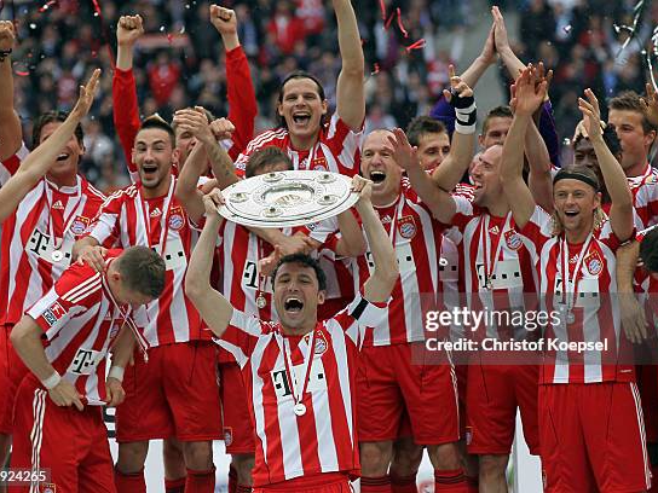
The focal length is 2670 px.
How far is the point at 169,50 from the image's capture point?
23868mm

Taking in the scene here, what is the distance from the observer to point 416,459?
1385cm

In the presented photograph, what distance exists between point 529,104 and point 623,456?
5.61 feet

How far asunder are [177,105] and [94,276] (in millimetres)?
10652

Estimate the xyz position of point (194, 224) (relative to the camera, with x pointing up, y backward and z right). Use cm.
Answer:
(11, -1360, -69)

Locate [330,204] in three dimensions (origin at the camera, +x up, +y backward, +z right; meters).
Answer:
(0.17, -11.09, 0.01)

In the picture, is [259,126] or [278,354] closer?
[278,354]

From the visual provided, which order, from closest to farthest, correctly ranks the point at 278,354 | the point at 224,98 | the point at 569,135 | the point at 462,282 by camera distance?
1. the point at 278,354
2. the point at 462,282
3. the point at 569,135
4. the point at 224,98

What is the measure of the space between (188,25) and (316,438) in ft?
41.8

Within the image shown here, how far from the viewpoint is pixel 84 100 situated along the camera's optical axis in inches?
529

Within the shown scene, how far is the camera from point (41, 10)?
22.0 m

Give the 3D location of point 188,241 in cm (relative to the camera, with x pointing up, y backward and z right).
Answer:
(3, -1368, -72)

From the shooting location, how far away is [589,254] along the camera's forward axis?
12774 millimetres

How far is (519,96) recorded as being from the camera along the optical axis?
41.4 feet

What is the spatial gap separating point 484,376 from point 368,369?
0.58 m

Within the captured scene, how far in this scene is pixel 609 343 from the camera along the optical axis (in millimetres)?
12703

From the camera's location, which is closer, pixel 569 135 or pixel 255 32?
pixel 569 135

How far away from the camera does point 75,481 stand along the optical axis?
1248cm

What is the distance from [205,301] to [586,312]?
2.10 meters

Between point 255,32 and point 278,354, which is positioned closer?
point 278,354

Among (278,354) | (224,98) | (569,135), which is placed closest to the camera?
(278,354)

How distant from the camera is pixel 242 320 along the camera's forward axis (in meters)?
11.8

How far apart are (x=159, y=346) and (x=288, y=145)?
1.23 meters
